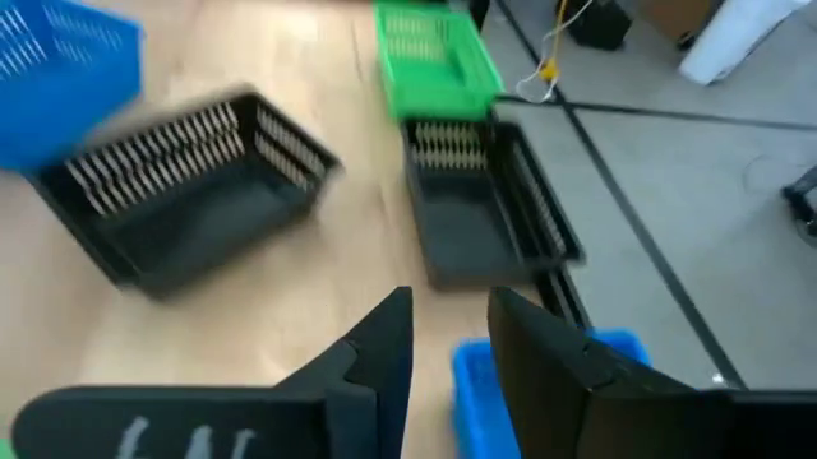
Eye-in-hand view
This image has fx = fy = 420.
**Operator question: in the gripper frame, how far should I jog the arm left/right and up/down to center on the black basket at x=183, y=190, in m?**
left 0.185 m / down 0.024 m

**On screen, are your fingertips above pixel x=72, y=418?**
yes

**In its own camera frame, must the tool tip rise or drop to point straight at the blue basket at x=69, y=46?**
up

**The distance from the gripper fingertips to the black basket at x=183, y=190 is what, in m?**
around 0.281 m

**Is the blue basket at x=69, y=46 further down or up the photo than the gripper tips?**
up

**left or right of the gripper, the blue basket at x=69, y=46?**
left

